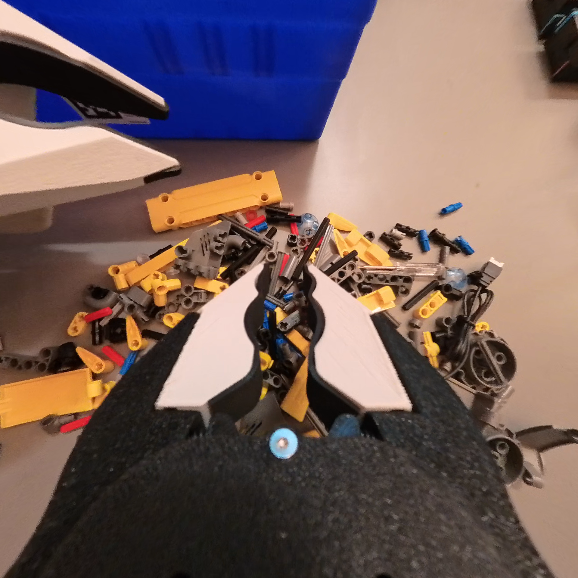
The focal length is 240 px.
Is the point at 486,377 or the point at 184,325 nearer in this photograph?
the point at 184,325

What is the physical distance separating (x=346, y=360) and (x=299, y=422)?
0.322 feet

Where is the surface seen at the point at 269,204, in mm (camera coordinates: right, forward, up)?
(-14, 172, 60)

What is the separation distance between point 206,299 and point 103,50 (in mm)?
129

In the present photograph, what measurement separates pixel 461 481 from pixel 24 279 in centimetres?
23.6

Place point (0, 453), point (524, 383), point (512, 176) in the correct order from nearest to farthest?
point (0, 453) < point (524, 383) < point (512, 176)

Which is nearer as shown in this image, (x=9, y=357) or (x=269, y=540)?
(x=269, y=540)

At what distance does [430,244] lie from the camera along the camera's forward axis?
17.7cm

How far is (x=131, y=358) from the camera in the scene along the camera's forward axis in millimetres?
148

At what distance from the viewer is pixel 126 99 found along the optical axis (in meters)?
0.091

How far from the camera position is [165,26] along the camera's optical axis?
4.07 inches

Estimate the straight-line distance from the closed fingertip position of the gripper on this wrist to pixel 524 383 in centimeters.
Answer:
18.1

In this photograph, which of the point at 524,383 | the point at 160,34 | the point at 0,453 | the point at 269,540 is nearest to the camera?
the point at 269,540

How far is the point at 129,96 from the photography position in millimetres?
90

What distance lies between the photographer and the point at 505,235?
0.182 meters

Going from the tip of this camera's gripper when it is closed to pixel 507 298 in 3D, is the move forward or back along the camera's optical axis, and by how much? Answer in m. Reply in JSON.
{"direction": "forward", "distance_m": 0.022}

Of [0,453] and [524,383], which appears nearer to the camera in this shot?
[0,453]

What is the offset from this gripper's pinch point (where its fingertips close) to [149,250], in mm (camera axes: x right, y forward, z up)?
(-95, 12, 12)

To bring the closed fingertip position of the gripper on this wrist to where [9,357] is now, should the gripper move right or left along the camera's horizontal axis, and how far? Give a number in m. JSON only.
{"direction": "left", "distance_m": 0.163}

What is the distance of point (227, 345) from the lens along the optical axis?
0.081 metres

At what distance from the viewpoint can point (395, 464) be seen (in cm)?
4.9

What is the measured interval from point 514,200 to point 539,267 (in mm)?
54

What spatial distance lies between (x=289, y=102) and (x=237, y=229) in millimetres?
82

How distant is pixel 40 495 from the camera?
0.457 ft

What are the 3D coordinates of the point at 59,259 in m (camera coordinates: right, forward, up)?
(-0.151, 0.160, 0.020)

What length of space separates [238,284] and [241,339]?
0.036m

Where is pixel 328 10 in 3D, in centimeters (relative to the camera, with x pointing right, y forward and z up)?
(1.6, 9.9, 11.4)
